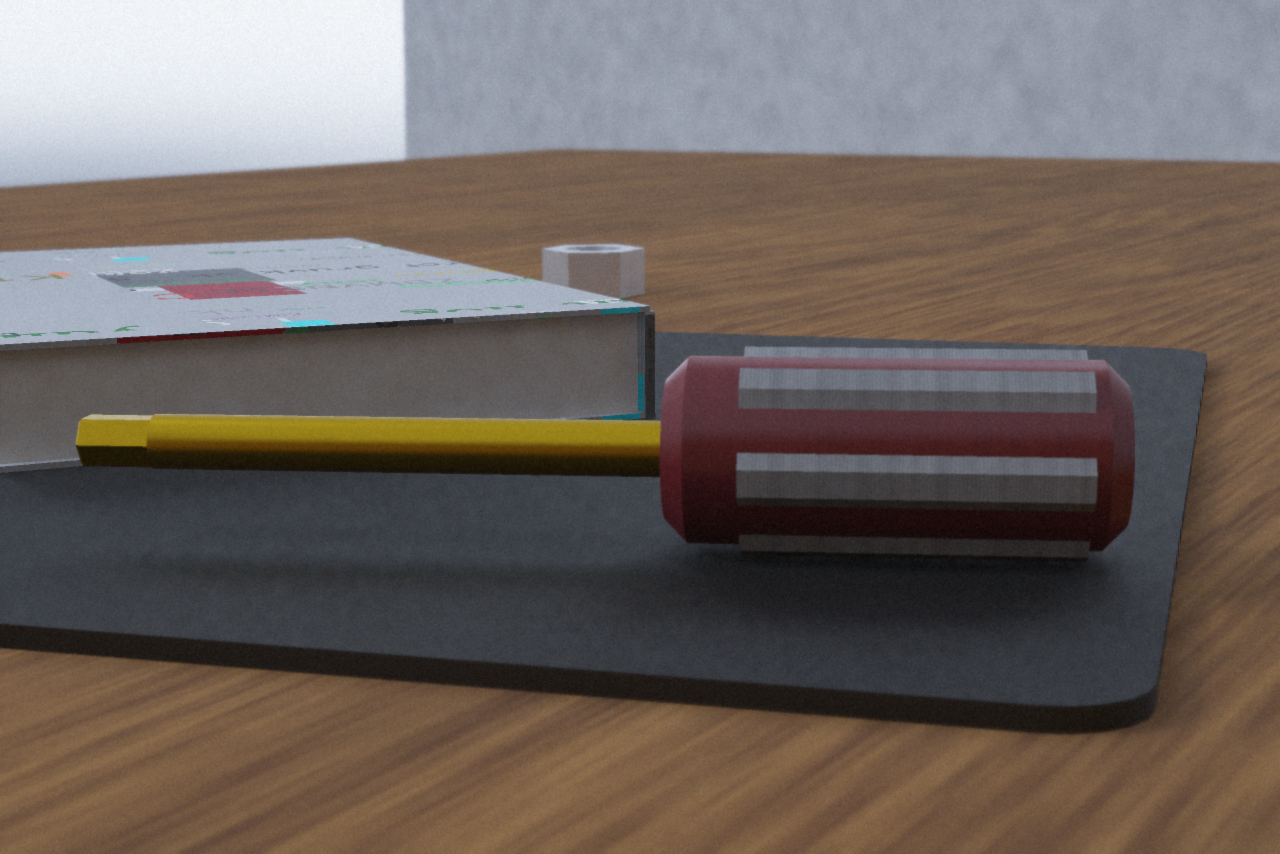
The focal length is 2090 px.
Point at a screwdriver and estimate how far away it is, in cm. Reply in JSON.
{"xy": [765, 451], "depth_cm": 26.0}
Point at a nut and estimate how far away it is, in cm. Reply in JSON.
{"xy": [596, 269], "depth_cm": 59.4}
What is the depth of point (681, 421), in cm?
26.2
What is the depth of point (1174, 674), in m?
0.228
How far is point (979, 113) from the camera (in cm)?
378.4
